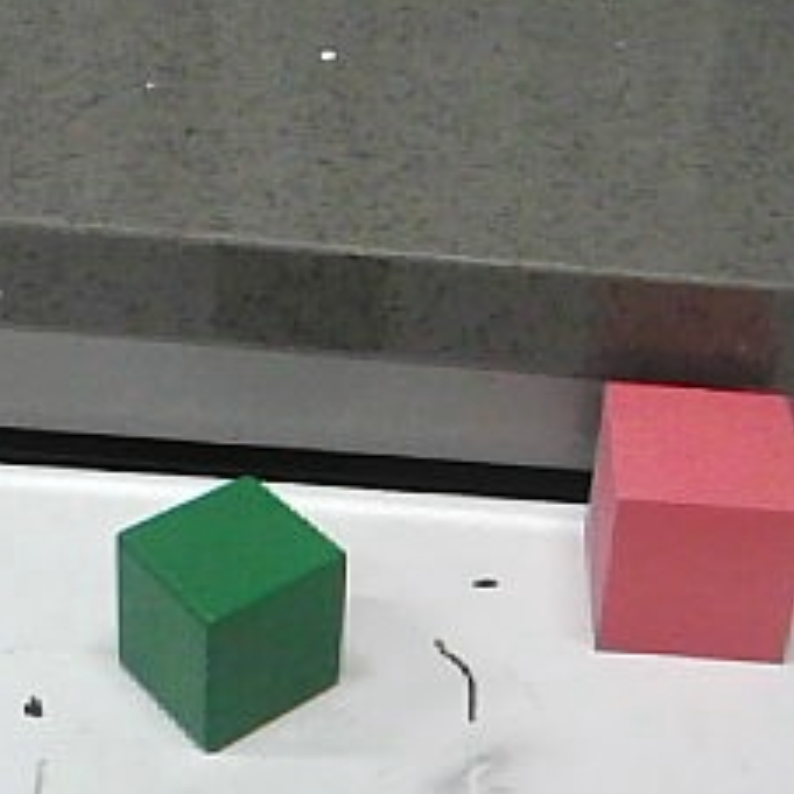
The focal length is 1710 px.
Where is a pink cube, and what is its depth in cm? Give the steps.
Position in the image: (697, 519)
Endpoints: (690, 656), (710, 395)
Size in pixels = sqrt((710 - 690)^2 + (656 - 395)^2) = 262 px
Real size: about 8.0 cm
Depth = focal length * real size / size in pixels = 1710 * 8.0 / 262 = 52.2 cm
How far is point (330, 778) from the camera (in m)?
0.47
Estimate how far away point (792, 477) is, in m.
0.51
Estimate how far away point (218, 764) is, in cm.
47.7
